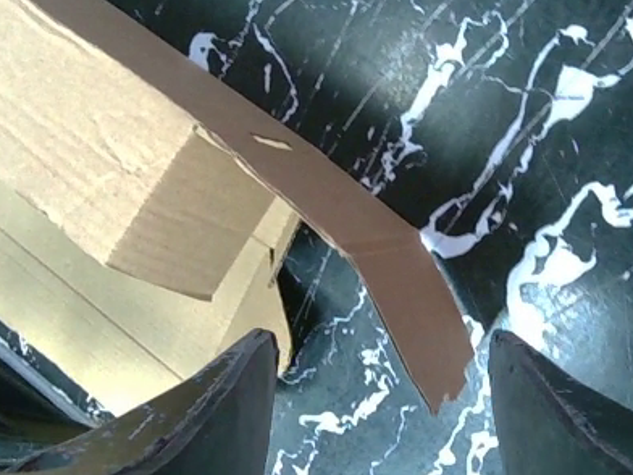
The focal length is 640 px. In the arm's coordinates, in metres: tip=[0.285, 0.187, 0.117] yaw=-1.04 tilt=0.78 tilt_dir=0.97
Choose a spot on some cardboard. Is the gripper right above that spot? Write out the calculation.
Cardboard: at (136, 151)
Going straight down, the gripper lands at: (492, 266)
Offset right in the picture ≈ -0.079 m
Offset up in the picture ≈ 0.045 m
Picture right, in the arm's axes = (cos(yaw), sin(yaw)) = (cos(-1.04), sin(-1.04)) = (0.506, -0.862)
Picture up, in the arm's axes = (-sin(yaw), cos(yaw)) = (0.862, 0.506)
Move = offset right * picture right + offset up * picture up = -0.079 * (0.506, -0.862) + 0.045 * (0.862, 0.506) = (-0.001, 0.091) m
Target = tip + move = (0.285, 0.187) + (-0.001, 0.091) = (0.284, 0.278) m
Distance to move = sqrt((-0.001)^2 + 0.091^2) = 0.091 m
Lined up (within 0.02 m)? 0.091 >= 0.02, so no
